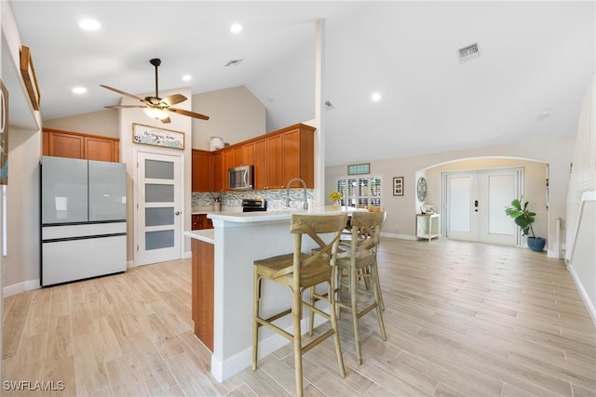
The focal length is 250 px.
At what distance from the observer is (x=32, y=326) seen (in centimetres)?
226

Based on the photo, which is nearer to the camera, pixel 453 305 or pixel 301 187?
pixel 453 305

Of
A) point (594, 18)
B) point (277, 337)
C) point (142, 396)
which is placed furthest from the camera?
point (594, 18)

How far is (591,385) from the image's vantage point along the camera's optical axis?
1.57m

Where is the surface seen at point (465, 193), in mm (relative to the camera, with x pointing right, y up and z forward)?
(4623, 129, 6781)

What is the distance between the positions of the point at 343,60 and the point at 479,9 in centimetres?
210

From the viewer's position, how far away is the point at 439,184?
23.5ft

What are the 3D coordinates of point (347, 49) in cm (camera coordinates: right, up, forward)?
(89, 266, 438)

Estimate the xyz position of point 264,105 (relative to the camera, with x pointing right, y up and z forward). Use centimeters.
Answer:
(-91, 256, 673)

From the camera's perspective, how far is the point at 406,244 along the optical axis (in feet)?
20.3

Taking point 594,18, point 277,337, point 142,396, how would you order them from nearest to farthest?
point 142,396, point 277,337, point 594,18

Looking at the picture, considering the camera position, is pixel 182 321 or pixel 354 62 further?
pixel 354 62

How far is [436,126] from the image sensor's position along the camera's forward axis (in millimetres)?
5480

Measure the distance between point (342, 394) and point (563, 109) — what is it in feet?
19.0

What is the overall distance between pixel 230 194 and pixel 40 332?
150 inches

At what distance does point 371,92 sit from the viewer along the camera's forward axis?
5113mm

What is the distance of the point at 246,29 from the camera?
307 centimetres

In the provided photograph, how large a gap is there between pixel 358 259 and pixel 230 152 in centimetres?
400

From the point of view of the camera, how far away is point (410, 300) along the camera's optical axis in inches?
111

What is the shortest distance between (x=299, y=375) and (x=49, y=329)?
239 centimetres

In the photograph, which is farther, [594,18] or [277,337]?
[594,18]

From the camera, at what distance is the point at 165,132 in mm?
4598

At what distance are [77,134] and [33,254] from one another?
1907mm
